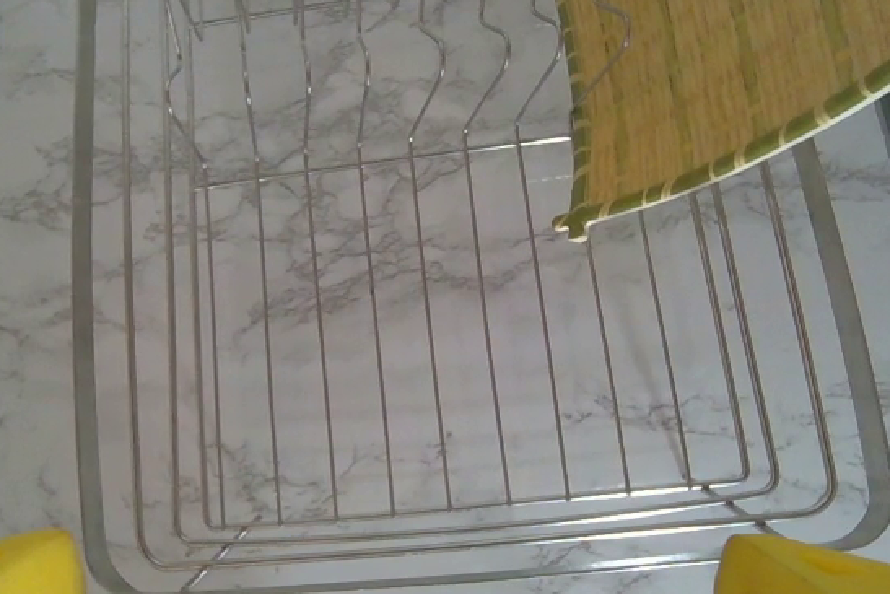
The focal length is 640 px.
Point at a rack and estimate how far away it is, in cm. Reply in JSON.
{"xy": [357, 378], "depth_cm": 37.1}
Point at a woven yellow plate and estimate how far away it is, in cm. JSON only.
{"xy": [773, 26], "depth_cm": 24.9}
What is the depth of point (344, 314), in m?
0.38
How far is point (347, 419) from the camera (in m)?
0.37
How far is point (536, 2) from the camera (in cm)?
39.8
